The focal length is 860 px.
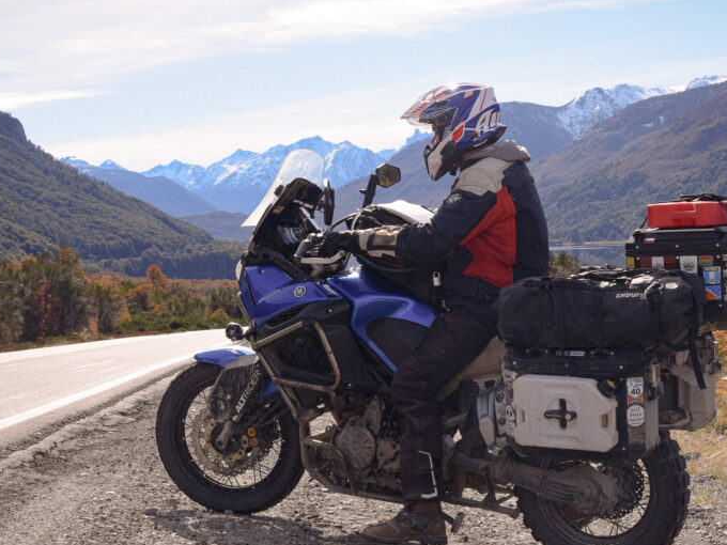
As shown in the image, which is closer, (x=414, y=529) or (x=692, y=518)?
(x=414, y=529)

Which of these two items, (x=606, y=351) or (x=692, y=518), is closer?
(x=606, y=351)

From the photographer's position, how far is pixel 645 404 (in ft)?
12.9

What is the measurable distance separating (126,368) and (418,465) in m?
9.15

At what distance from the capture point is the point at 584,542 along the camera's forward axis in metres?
4.38

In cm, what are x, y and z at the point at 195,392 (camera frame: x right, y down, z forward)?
(-109, 78, 563)

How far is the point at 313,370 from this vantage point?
5.01 metres

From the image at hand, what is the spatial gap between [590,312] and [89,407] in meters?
6.10

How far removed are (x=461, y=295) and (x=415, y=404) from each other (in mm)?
625

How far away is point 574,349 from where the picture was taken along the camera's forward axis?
4.08 m

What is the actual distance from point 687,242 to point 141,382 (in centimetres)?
792

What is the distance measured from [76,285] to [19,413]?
27029 mm

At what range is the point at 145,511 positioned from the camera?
5324 mm

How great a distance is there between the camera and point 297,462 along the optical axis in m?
5.36

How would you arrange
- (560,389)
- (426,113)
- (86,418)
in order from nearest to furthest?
1. (560,389)
2. (426,113)
3. (86,418)

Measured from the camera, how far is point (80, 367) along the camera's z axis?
43.0 ft

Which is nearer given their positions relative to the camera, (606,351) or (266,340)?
(606,351)

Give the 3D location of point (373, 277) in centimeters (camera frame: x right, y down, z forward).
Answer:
(6, 3, 496)

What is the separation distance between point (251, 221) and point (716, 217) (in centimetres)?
282

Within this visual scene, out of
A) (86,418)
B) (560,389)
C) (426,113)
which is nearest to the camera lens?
(560,389)

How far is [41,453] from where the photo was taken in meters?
6.61

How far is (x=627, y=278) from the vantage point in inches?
162

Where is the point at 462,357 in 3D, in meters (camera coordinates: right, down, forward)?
(0.52, 0.45, 4.51)
